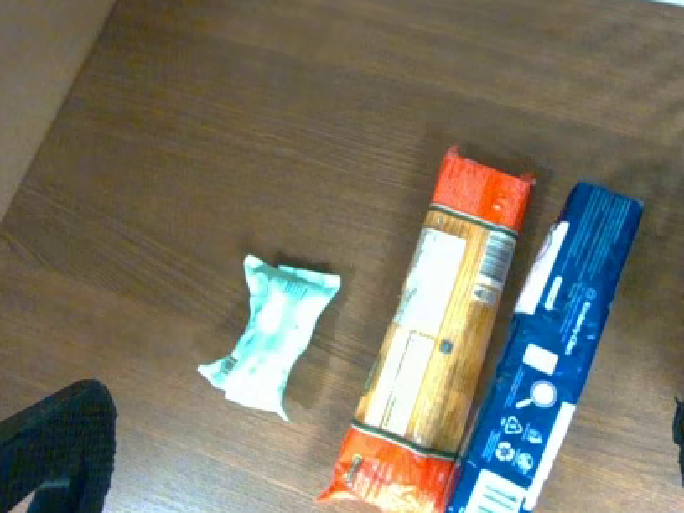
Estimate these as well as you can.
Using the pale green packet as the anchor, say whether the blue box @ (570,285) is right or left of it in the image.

right

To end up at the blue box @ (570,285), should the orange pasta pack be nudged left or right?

right

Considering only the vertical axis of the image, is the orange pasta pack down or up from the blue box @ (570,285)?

down

